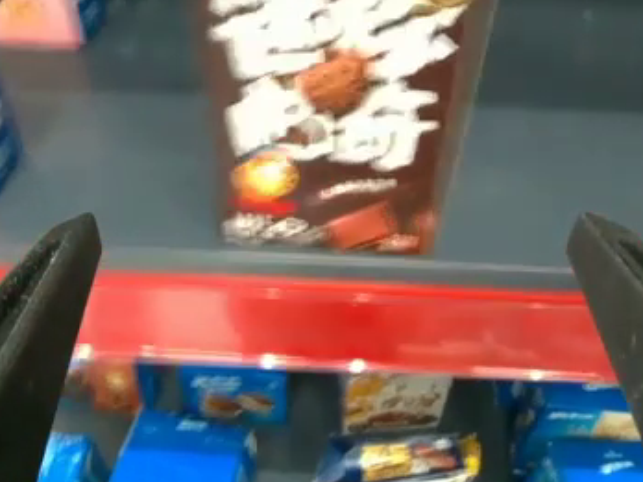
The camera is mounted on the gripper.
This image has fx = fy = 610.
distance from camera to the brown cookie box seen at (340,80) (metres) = 0.201
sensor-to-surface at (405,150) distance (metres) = 0.218
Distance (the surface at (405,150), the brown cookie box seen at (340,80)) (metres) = 0.035
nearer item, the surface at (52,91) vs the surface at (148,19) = surface at (52,91)
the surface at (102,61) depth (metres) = 0.372
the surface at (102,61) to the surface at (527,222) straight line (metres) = 0.267
